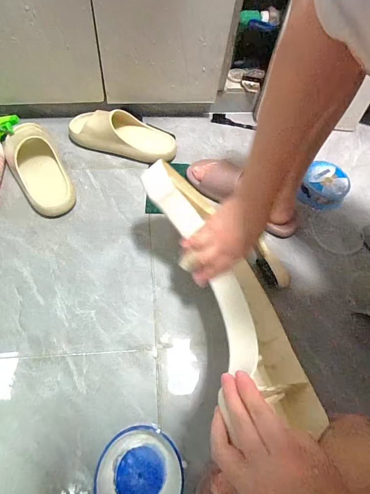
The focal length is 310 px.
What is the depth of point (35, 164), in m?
0.63
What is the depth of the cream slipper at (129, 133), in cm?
74.7
